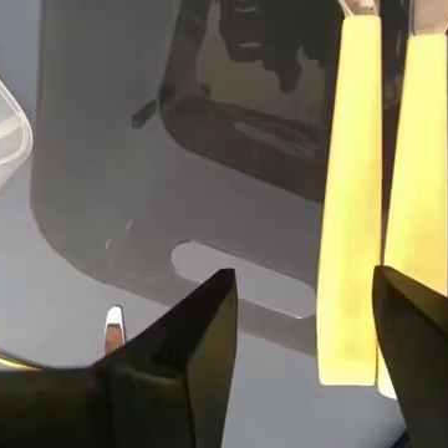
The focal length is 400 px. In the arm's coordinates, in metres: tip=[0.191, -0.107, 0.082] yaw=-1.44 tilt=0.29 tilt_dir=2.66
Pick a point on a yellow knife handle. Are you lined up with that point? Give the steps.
Yellow knife handle: at (352, 210)
Spot straight below the gripper: (320, 158)
Error right in the image ~ 0.011 m
Error up in the image ~ 0.018 m (measured in the arm's xy plane; from this camera angle, the point appears below the landing spot)
Image right, in the arm's axes = (cos(yaw), sin(yaw)) = (cos(-1.44), sin(-1.44)) = (0.130, -0.991)
Image up, in the arm's axes = (-sin(yaw), cos(yaw)) = (0.991, 0.130)
Move = error right * image right + error up * image up = 0.011 * (0.130, -0.991) + 0.018 * (0.991, 0.130) = (0.019, -0.009) m
Target = tip + move = (0.191, -0.107) + (0.019, -0.009) = (0.210, -0.116) m
Distance to move = sqrt(0.019**2 + (-0.009)**2) = 0.021 m
Lined up (within 0.02 m)? 0.021 >= 0.02, so no
